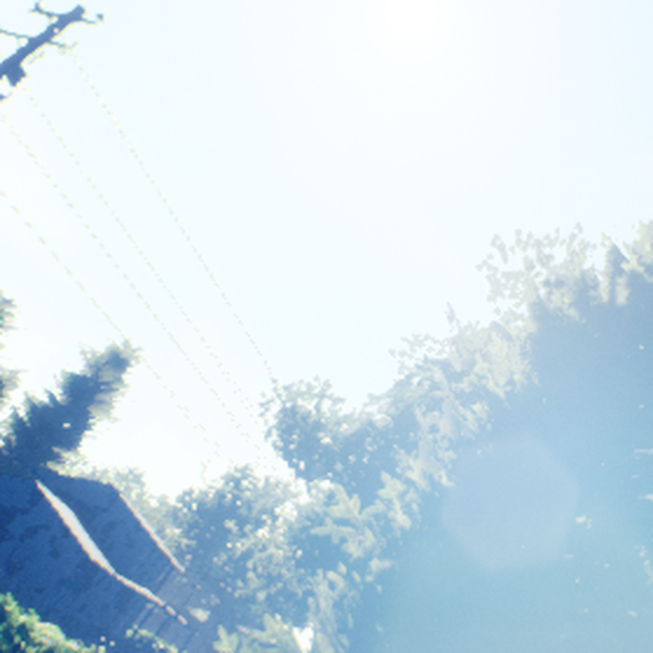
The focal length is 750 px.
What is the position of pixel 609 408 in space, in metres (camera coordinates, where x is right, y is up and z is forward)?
(3.92, -1.14, 9.65)

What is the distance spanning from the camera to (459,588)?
892 cm

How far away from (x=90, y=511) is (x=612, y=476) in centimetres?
5987

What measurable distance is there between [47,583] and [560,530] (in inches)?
1922

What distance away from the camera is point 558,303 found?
11.4 meters

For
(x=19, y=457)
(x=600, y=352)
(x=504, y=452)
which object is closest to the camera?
(x=504, y=452)

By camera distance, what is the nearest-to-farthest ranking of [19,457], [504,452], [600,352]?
1. [504,452]
2. [600,352]
3. [19,457]

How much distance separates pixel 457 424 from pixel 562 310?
244 cm

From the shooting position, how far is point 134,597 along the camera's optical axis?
66139 millimetres

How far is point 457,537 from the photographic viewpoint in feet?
31.6

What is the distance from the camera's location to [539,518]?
1056 cm

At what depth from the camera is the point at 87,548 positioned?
5240 centimetres

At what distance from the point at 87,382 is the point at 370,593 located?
79.4 meters

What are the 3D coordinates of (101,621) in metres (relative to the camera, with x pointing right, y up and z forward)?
(-16.84, -23.68, 62.40)

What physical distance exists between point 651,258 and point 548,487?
4.61 metres

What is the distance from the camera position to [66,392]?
283ft

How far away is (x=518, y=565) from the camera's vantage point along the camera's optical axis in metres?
10.1

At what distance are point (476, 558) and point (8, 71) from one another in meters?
13.7

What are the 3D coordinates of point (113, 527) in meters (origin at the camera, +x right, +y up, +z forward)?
(-16.00, -16.46, 63.43)

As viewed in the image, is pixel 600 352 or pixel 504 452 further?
pixel 600 352

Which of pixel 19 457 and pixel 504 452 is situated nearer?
pixel 504 452

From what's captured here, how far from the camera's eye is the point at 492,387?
1021cm
